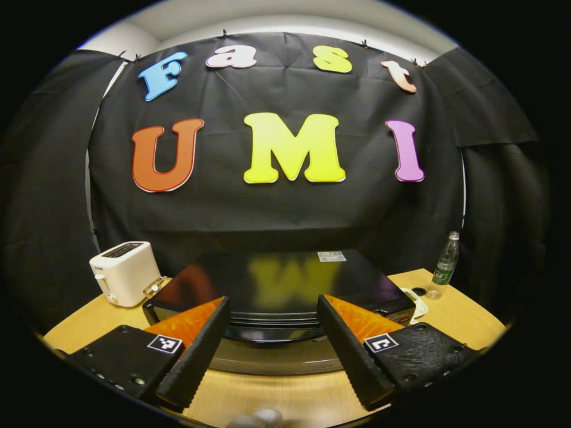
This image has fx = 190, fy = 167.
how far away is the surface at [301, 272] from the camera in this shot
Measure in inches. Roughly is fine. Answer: around 10 in
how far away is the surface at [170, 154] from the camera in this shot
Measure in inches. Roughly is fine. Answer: around 21 in
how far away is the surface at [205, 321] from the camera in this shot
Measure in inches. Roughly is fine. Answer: around 4 in
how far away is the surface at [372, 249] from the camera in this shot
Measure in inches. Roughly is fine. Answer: around 24 in
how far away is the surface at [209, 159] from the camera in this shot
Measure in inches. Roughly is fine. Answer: around 22 in
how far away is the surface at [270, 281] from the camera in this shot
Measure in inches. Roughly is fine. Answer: around 9 in
